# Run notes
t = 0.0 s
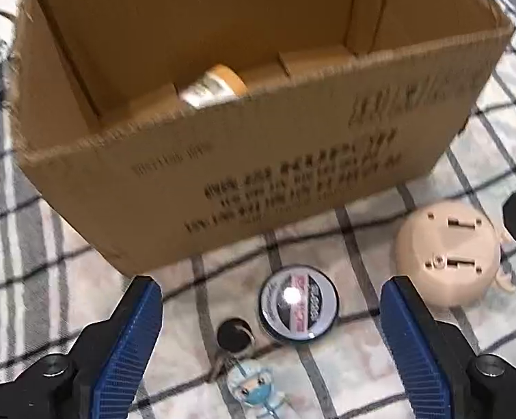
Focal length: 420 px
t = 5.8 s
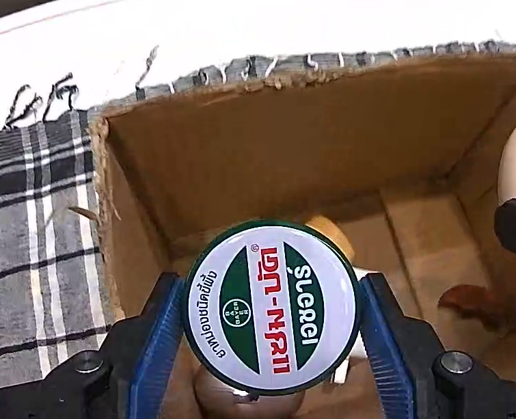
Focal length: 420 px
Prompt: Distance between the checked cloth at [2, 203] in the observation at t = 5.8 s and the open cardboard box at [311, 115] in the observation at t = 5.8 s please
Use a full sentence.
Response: The segment joining the checked cloth at [2, 203] in the observation at t = 5.8 s and the open cardboard box at [311, 115] in the observation at t = 5.8 s has a length of 0.264 metres.

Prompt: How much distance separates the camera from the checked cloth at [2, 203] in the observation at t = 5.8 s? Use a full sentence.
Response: The z-distance from the camera to the checked cloth at [2, 203] in the observation at t = 5.8 s is 0.302 metres.

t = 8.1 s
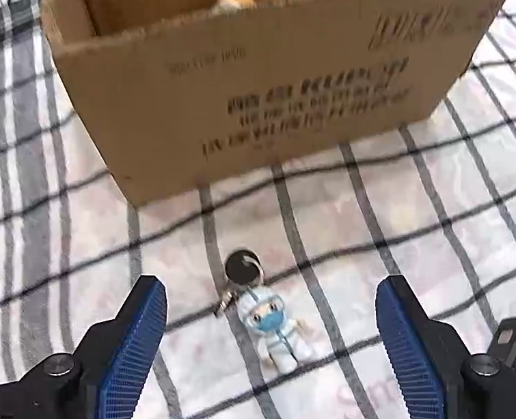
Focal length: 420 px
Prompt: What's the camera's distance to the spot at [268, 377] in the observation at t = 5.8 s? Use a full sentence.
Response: Seen from the camera, the spot at [268, 377] in the observation at t = 5.8 s lies at a depth of 0.103 metres.

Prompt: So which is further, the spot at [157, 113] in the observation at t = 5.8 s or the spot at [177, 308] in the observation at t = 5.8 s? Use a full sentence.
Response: Measured from the camera, the farther of the spot at [157, 113] in the observation at t = 5.8 s and the spot at [177, 308] in the observation at t = 5.8 s is the spot at [157, 113] in the observation at t = 5.8 s.

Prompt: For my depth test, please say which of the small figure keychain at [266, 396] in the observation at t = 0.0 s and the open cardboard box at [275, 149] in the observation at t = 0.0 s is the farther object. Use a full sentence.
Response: Seen from the camera, of the small figure keychain at [266, 396] in the observation at t = 0.0 s and the open cardboard box at [275, 149] in the observation at t = 0.0 s the further one is the small figure keychain.

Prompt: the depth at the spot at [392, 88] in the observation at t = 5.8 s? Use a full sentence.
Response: The estimated depth of the spot at [392, 88] in the observation at t = 5.8 s from the camera is 0.186 metres.

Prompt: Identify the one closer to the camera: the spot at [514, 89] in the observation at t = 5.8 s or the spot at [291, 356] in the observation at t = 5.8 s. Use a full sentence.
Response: Between the spot at [514, 89] in the observation at t = 5.8 s and the spot at [291, 356] in the observation at t = 5.8 s, the one that comes first in depth is the spot at [291, 356] in the observation at t = 5.8 s.

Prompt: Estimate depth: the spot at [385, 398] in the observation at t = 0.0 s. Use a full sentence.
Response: The depth of the spot at [385, 398] in the observation at t = 0.0 s is 0.231 metres.

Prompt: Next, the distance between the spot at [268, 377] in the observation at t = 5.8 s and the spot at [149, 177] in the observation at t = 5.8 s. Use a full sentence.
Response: The real-world distance between the spot at [268, 377] in the observation at t = 5.8 s and the spot at [149, 177] in the observation at t = 5.8 s is approximately 0.131 metres.

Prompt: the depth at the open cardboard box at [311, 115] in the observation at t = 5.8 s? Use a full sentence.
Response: Seen from the camera, the open cardboard box at [311, 115] in the observation at t = 5.8 s lies at a depth of 0.191 metres.

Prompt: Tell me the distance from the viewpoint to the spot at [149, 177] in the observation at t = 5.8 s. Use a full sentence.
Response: The camera sees the spot at [149, 177] in the observation at t = 5.8 s at a depth of 0.205 metres.

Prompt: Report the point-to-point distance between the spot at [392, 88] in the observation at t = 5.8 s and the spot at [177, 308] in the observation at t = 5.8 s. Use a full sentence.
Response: The vector from the spot at [392, 88] in the observation at t = 5.8 s to the spot at [177, 308] in the observation at t = 5.8 s has a length of 0.141 metres.

